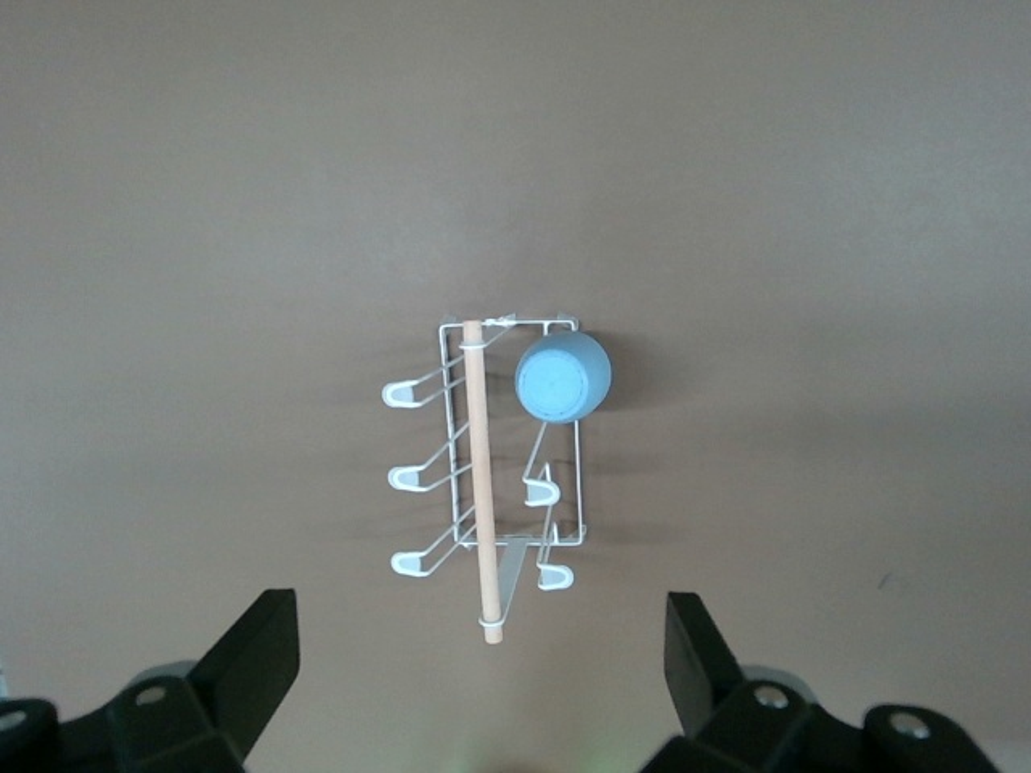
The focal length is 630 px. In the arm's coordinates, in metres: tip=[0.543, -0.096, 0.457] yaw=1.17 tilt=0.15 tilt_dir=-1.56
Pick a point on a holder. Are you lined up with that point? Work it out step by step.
Holder: pixel (476, 483)
Spot straight below the gripper: (562, 418)
Error right in the picture ~ -0.063 m
Error up in the picture ~ -0.048 m
Picture right, in the arm's axes = (cos(yaw), sin(yaw)) = (cos(1.17), sin(1.17)) = (0.390, 0.921)
Picture up, in the arm's axes = (-sin(yaw), cos(yaw)) = (-0.921, 0.390)
Move = error right * picture right + error up * picture up = -0.063 * (0.390, 0.921) + (-0.048) * (-0.921, 0.390) = (0.020, -0.077) m
Goal = tip + move = (0.543, -0.096) + (0.020, -0.077) = (0.563, -0.173) m
Length of the move = sqrt(0.020**2 + (-0.077)**2) = 0.080 m
Lined up (within 0.02 m)? 0.080 >= 0.02, so no
